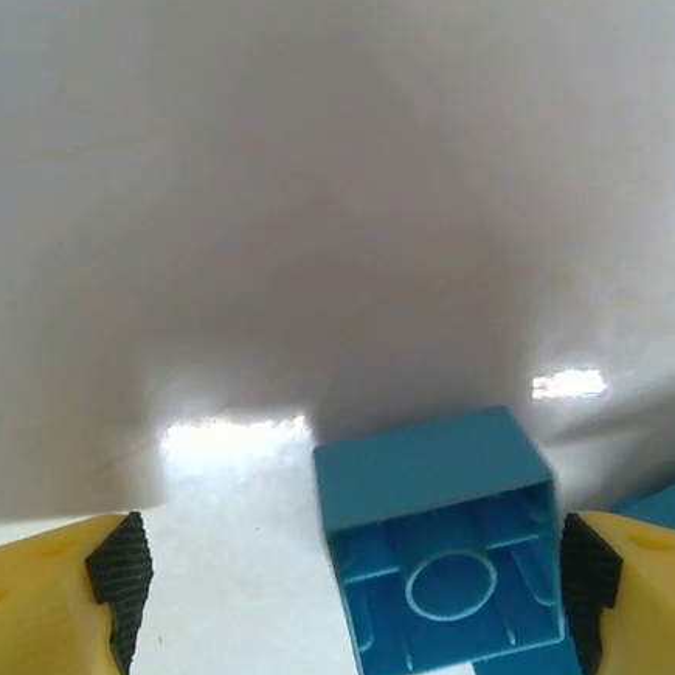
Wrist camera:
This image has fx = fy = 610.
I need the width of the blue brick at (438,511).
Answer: 32 mm
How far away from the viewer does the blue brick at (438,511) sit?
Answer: 88 mm
